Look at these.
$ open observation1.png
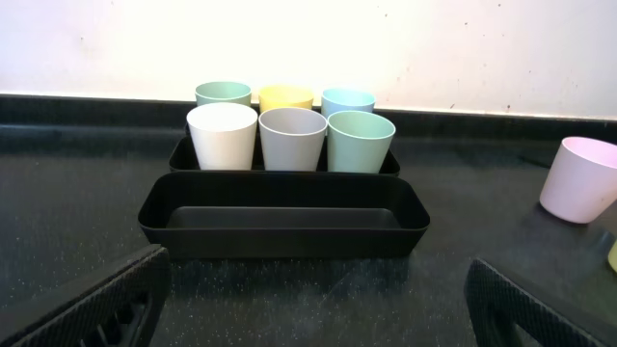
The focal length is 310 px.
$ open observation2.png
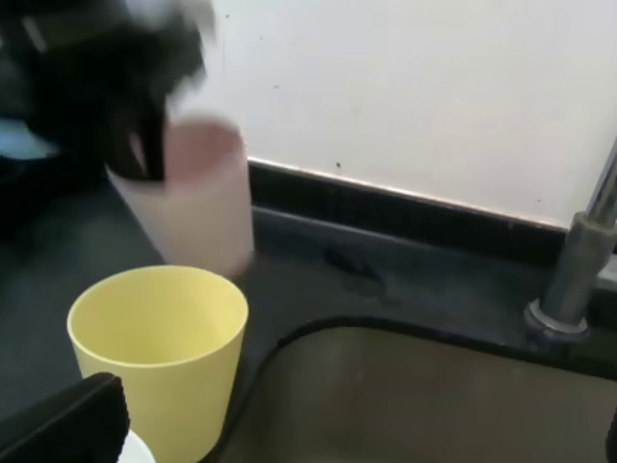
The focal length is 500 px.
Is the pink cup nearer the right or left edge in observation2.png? left
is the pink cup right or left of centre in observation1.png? right
